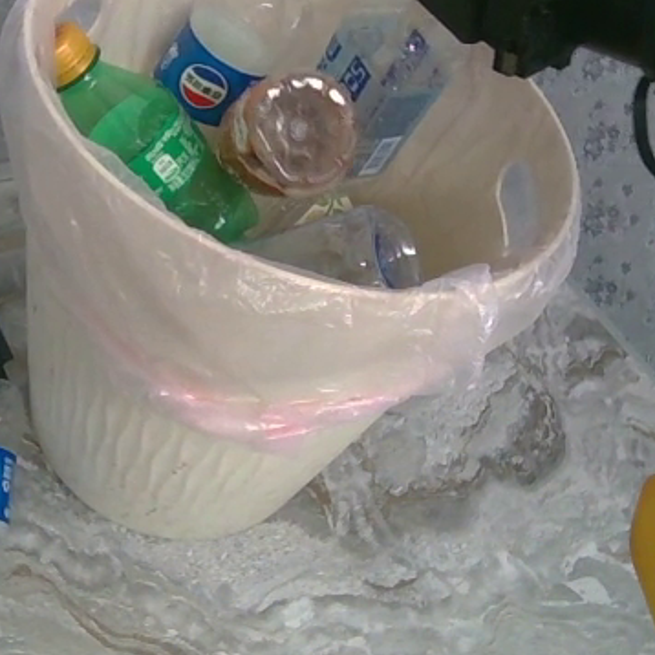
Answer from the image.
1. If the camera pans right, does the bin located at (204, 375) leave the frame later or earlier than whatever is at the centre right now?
Earlier.
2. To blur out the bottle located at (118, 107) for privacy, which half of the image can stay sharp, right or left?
Right.
